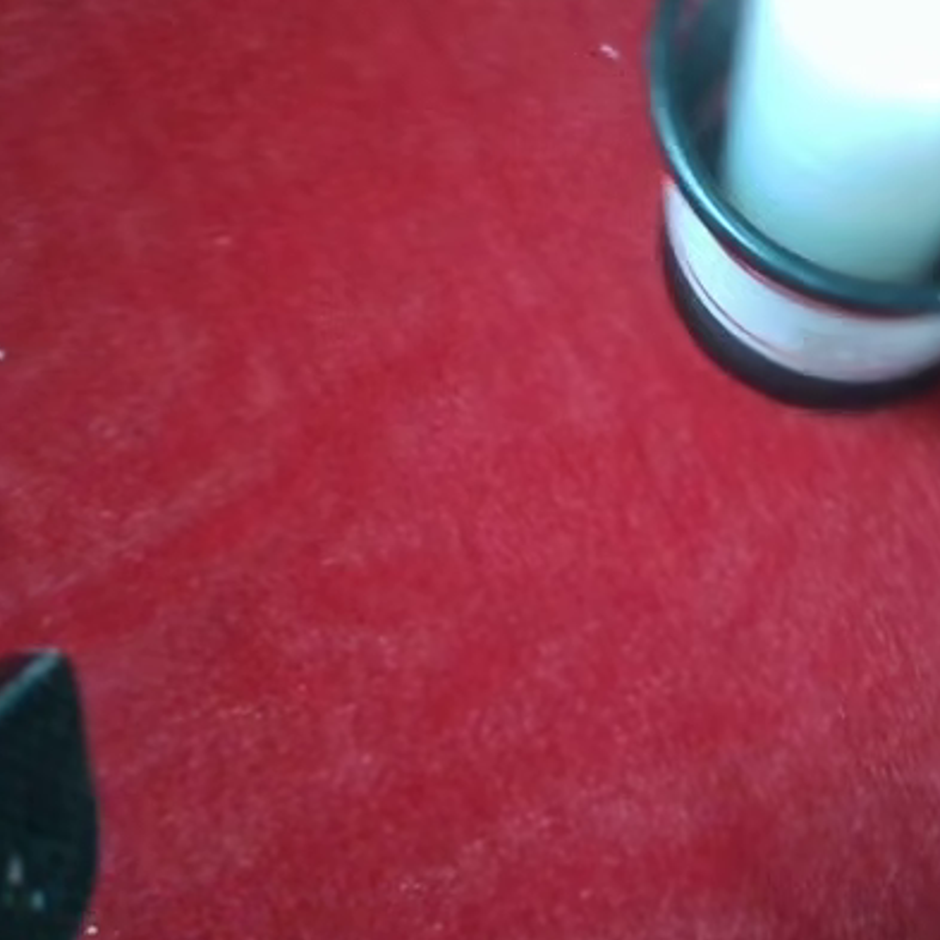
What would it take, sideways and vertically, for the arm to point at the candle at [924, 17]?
right by 0.038 metres, up by 0.044 metres

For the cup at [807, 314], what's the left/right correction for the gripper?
right by 0.031 metres

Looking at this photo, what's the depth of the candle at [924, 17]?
about 0.198 metres

